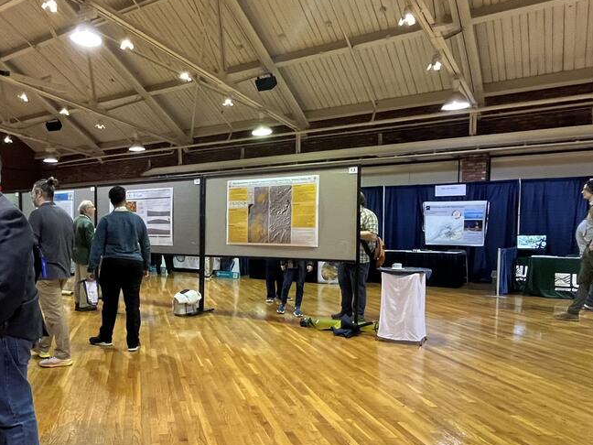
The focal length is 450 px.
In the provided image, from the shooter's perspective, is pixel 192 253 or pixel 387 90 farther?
pixel 387 90

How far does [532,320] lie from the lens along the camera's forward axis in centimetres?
739

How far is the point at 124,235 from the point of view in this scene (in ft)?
13.0

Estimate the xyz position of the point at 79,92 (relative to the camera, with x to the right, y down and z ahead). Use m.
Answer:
(-6.36, -3.70, 12.06)

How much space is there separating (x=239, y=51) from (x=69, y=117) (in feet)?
23.1

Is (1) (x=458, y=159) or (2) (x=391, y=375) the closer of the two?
(2) (x=391, y=375)

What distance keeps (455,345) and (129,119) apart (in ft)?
37.3

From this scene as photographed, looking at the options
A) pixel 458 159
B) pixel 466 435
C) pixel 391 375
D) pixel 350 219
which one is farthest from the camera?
pixel 458 159

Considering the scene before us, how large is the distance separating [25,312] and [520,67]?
10.7m

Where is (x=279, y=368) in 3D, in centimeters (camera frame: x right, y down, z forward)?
(-21, 136, 408)

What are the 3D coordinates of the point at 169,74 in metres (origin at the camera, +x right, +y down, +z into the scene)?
(-3.34, -3.67, 11.08)

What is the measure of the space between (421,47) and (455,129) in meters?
2.33

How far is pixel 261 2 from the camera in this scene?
29.1 ft

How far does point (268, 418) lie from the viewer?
292 centimetres

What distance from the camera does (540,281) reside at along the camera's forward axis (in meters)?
10.2

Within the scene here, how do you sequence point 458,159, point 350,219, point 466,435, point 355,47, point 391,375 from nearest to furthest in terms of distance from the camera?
point 466,435
point 391,375
point 350,219
point 355,47
point 458,159

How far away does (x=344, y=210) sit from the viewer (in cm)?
559

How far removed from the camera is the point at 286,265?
7.00m

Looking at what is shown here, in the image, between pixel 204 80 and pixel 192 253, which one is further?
pixel 204 80

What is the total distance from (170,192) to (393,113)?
6931 millimetres

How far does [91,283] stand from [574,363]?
587cm

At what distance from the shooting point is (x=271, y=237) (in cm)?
597

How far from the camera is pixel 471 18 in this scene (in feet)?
28.6
